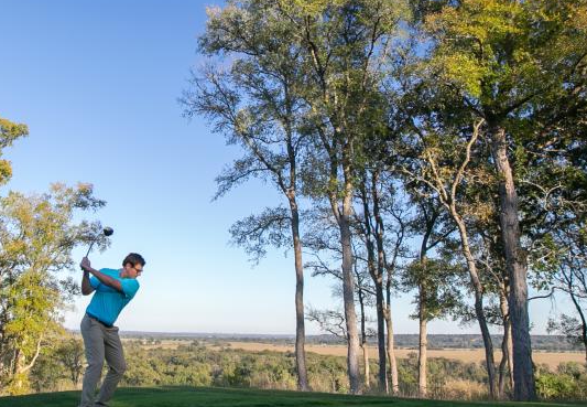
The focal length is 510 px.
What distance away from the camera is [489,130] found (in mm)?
19883

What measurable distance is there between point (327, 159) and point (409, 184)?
4869 mm

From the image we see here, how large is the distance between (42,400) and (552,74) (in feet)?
58.7

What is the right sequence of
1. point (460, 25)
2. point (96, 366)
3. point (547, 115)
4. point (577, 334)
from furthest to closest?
point (577, 334), point (547, 115), point (460, 25), point (96, 366)

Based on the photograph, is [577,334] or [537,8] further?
[577,334]

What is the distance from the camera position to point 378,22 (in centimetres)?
2134

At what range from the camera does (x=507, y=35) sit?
18.4 m

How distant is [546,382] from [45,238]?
26.0 m

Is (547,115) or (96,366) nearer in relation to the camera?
(96,366)

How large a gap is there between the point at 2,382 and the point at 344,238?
97.9 feet

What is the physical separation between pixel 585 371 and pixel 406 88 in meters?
17.4

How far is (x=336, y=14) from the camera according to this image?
21432 mm

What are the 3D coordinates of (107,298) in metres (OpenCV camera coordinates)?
(-2.90, 1.48, 7.66)

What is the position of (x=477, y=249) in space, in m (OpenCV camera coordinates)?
(8.21, 2.05, 26.11)

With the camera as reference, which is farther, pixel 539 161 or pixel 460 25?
pixel 539 161

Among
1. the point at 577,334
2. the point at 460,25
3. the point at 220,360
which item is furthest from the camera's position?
the point at 220,360

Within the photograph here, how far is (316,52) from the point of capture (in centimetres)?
2162

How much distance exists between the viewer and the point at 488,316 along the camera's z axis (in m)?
29.1

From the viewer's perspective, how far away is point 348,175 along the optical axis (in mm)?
21399

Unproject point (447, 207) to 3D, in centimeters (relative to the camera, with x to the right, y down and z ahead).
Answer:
(565, 10, 2114)

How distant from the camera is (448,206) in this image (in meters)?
21.3

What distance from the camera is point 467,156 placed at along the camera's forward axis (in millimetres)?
20881

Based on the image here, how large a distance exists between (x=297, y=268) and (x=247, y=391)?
675cm
